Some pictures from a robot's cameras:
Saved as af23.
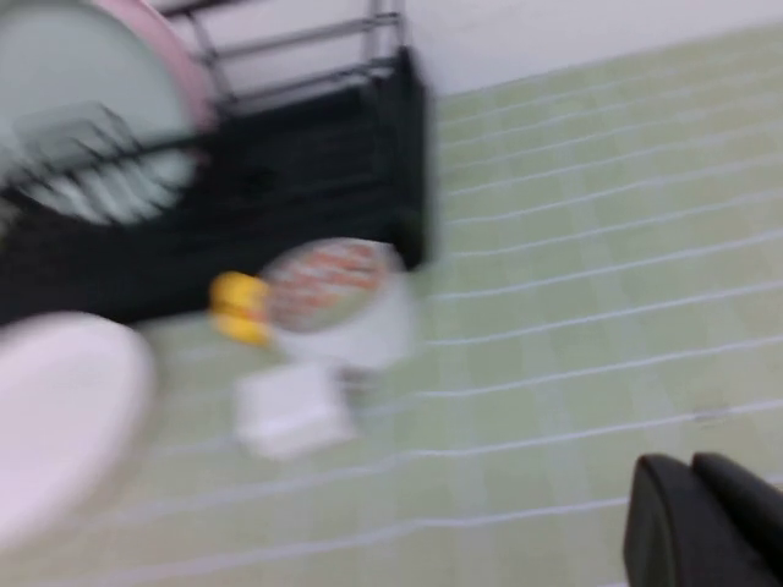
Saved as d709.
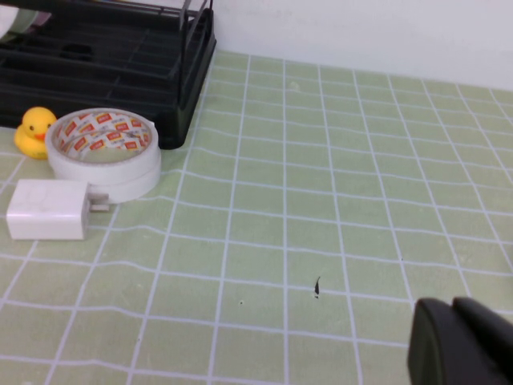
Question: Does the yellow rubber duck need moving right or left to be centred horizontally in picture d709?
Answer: Right

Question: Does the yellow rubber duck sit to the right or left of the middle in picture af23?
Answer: Left

